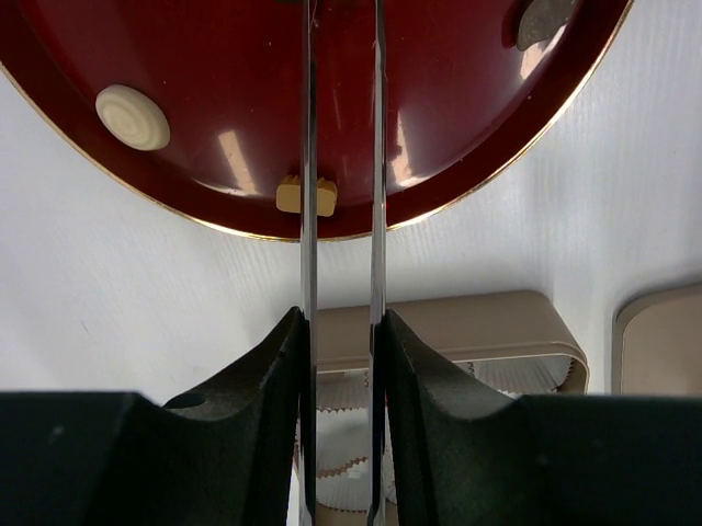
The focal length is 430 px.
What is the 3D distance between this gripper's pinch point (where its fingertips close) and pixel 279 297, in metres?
0.148

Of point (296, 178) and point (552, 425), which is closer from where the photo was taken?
point (552, 425)

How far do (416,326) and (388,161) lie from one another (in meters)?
0.100

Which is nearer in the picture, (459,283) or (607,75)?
(607,75)

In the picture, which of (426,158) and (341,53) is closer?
(341,53)

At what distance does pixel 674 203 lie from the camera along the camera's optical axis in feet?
0.816

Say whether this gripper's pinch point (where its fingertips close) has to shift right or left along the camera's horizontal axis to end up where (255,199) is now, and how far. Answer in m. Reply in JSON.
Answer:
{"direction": "left", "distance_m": 0.053}

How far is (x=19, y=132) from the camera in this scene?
242mm

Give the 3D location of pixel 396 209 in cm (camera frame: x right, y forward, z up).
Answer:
(2.5, 23.8, 3.1)

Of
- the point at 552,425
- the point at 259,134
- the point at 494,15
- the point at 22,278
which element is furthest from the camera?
the point at 22,278

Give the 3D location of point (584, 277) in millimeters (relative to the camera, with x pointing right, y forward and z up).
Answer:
(149, 274, -8)

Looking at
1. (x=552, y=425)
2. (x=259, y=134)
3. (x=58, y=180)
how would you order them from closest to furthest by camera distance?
(x=552, y=425) → (x=259, y=134) → (x=58, y=180)

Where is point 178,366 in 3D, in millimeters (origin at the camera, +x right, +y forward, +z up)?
(-131, 323, -76)

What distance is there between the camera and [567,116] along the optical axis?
0.228 m

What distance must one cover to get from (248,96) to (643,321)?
27.9 centimetres

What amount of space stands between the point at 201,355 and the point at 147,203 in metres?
0.120

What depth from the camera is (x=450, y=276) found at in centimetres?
27.8

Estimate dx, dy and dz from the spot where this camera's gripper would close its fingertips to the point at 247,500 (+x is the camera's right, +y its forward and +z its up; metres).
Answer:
(-0.012, -0.085, -0.017)

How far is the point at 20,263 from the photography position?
28.4cm

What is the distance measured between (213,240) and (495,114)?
180 mm

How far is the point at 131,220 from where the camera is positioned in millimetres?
266

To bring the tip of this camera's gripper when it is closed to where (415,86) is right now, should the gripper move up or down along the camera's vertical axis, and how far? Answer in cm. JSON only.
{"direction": "up", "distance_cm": 11.0}

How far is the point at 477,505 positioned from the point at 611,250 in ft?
0.867

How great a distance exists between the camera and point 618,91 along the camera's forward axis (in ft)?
0.725

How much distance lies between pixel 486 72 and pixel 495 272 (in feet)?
0.394

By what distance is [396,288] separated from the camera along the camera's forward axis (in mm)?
283

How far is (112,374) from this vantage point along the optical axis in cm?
33.0
